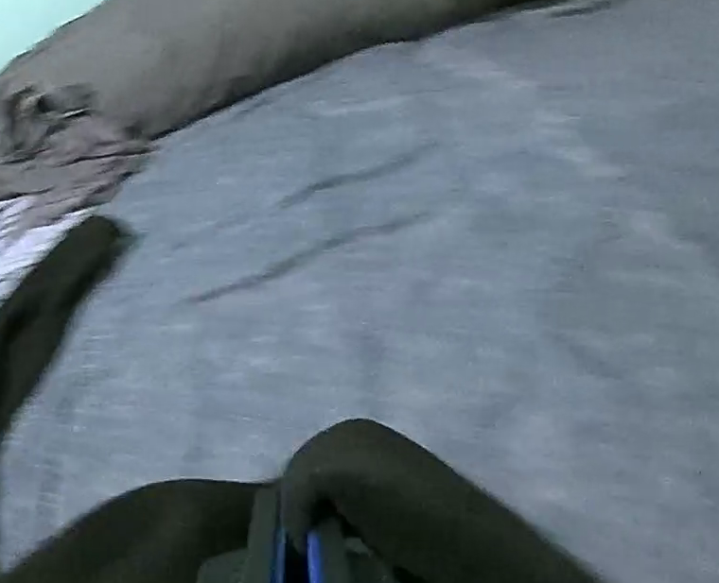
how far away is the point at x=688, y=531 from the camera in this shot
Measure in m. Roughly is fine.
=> 0.20
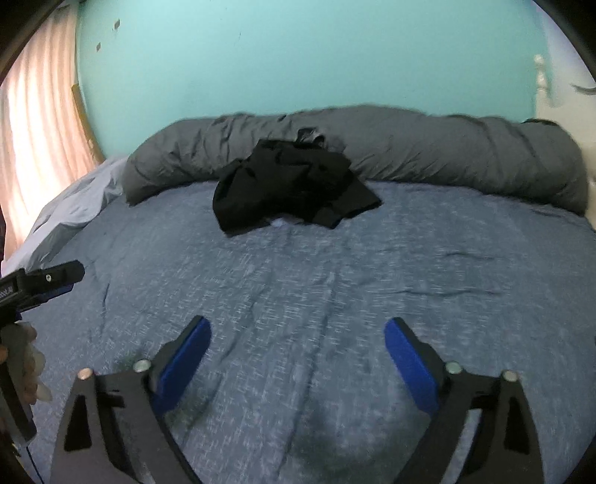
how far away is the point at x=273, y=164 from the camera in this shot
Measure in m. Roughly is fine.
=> 0.41
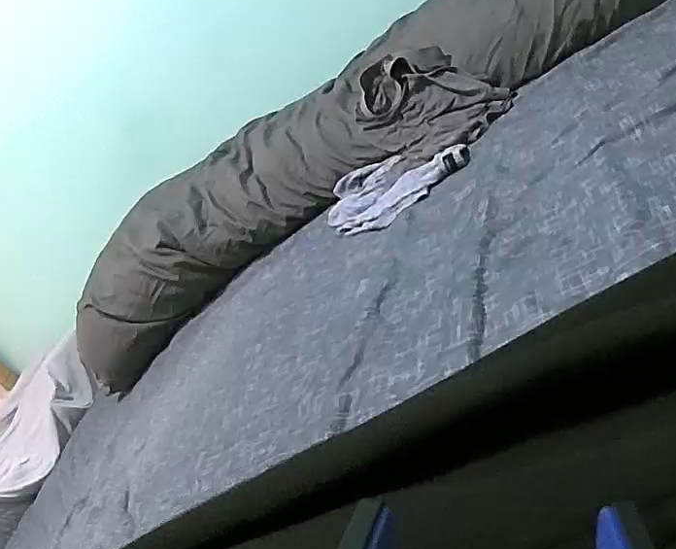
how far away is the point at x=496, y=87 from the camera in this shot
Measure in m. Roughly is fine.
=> 0.74
